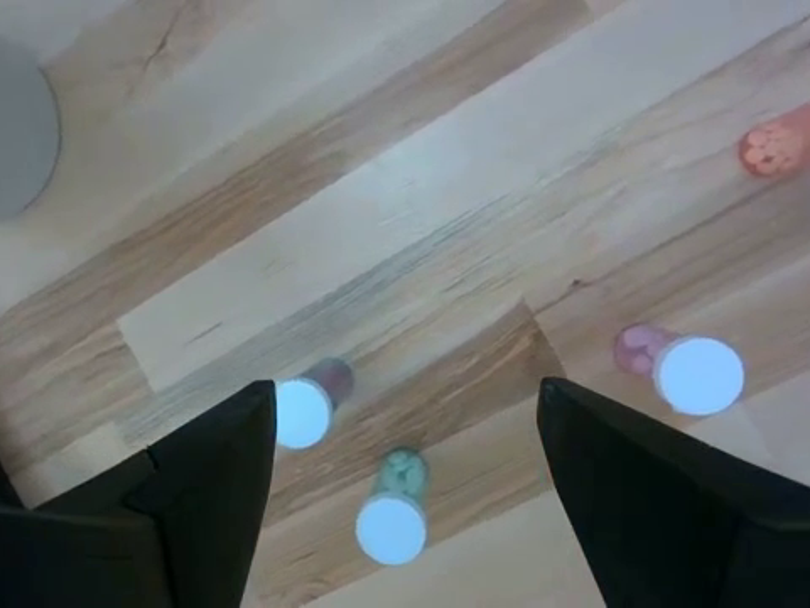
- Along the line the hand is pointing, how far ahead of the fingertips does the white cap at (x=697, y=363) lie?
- Approximately 6.8 centimeters
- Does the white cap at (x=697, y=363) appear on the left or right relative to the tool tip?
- Right
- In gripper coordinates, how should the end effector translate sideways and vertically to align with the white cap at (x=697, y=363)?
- 10.3 centimeters right / 2.3 centimeters down
